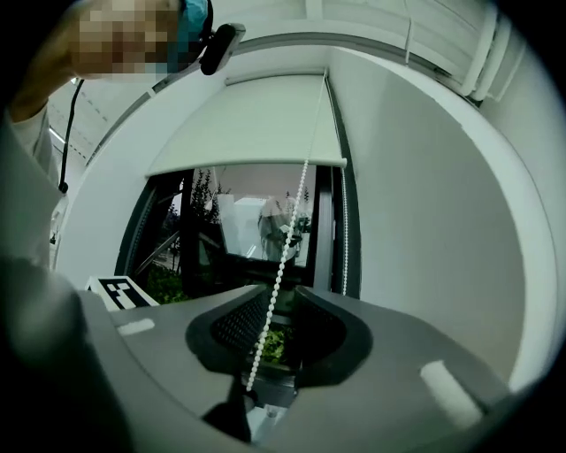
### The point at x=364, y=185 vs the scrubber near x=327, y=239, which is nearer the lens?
I don't see any scrubber in this image.

### From where this photo was taken, how far away is the point at x=356, y=283?
20.3 centimeters.

### distance from camera to the blind near x=256, y=125?
34.2 centimeters.

